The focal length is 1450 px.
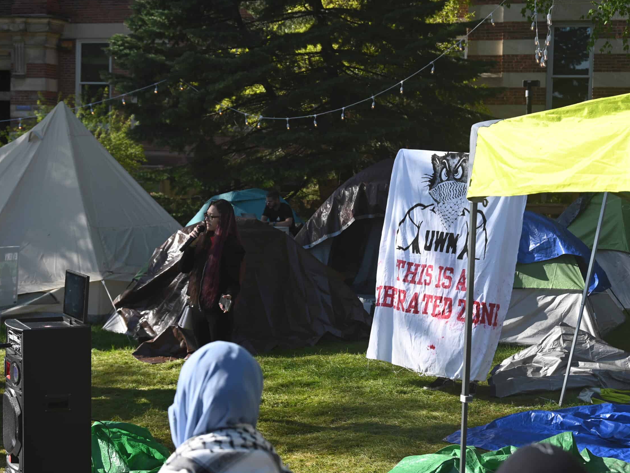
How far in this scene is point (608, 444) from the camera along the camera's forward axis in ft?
31.5

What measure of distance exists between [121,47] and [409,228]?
58.6ft

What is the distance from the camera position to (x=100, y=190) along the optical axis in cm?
1996

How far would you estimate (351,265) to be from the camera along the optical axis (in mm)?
21558

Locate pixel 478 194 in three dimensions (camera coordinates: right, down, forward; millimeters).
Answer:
(905, -233, 8029)

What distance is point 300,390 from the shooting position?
13.1 m

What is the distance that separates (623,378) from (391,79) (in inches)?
588

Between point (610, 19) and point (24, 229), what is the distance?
32.3ft

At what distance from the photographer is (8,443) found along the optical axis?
803 cm

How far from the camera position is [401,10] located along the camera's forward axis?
26.4 metres

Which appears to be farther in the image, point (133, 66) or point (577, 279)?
point (133, 66)

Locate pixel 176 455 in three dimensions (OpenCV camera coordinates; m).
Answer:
(-0.35, 0.55, 3.62)

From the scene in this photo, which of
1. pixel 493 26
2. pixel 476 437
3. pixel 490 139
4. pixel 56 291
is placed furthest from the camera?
pixel 493 26

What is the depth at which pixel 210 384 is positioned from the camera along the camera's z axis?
12.0ft

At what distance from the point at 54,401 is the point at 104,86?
3292 centimetres

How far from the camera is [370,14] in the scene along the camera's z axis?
27.3 m

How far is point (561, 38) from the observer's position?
34.1 m

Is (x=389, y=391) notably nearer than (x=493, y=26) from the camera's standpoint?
Yes

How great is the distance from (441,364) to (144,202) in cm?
998

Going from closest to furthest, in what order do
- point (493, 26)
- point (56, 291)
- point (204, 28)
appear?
point (56, 291)
point (204, 28)
point (493, 26)

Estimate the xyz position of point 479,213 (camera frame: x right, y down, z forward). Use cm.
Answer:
(130, -18, 1145)

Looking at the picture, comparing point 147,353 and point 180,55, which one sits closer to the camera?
point 147,353

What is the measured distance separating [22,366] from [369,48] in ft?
69.8
